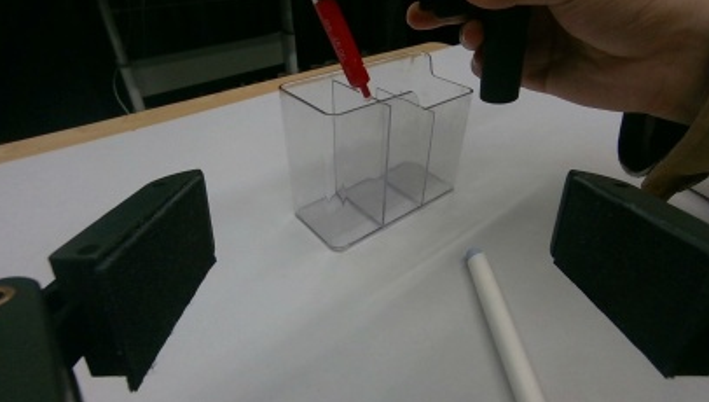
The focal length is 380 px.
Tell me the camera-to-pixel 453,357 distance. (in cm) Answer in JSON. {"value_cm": 20.2}
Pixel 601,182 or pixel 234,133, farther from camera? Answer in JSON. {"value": "pixel 234,133"}
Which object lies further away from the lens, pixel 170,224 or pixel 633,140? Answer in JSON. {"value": "pixel 633,140"}
